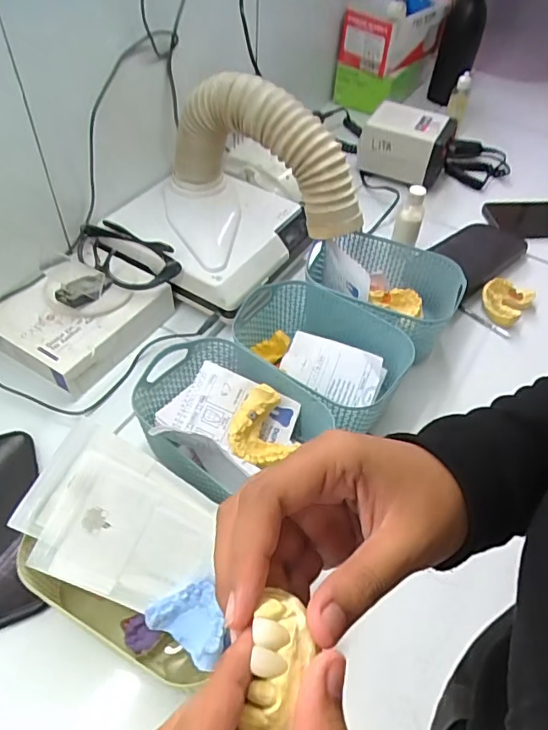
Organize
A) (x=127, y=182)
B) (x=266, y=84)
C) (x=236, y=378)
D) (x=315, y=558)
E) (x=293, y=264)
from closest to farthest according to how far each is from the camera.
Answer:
(x=315, y=558), (x=236, y=378), (x=266, y=84), (x=293, y=264), (x=127, y=182)

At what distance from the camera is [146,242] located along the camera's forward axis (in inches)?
23.47

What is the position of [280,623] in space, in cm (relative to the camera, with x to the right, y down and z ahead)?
(0.2, 8.4, 16.7)

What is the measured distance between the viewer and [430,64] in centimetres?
109.5

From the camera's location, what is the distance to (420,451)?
0.733 ft

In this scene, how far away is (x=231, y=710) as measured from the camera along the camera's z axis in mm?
145

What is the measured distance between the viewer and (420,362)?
23.56 inches

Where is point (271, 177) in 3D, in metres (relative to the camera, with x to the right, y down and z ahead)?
(-0.003, -0.260, 0.716)

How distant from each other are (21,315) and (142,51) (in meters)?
0.319

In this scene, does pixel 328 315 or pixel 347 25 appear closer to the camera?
pixel 328 315

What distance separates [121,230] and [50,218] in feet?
0.256

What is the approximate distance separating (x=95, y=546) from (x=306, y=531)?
22.2 cm

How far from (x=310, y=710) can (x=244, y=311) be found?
416 millimetres

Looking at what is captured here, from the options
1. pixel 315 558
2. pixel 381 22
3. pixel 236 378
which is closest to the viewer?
pixel 315 558

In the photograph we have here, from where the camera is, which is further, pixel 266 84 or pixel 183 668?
pixel 266 84

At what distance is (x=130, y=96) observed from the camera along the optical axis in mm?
627

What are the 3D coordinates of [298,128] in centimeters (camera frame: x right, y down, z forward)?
(2.5, -23.7, 52.1)

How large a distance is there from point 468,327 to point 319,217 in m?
0.239

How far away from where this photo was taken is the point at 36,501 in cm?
36.4

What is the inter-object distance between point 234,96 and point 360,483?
47.7cm

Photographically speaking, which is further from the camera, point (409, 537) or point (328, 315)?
point (328, 315)

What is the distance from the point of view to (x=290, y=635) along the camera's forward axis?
16.5 centimetres

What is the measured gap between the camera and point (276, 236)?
0.620m
